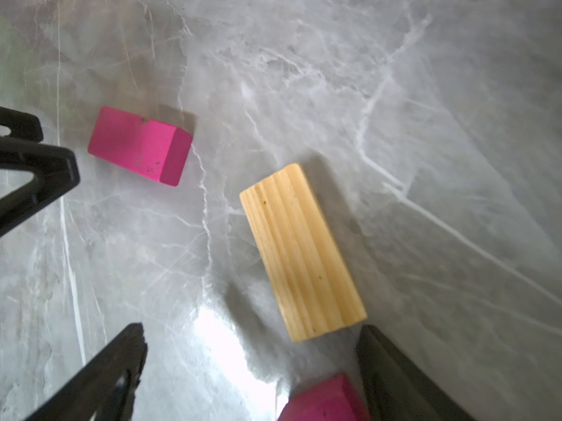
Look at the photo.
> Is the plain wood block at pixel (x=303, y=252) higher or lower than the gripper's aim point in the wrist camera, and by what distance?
up by 1 inch
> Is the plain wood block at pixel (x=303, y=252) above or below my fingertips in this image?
above
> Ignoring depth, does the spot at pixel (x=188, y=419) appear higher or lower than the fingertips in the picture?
lower
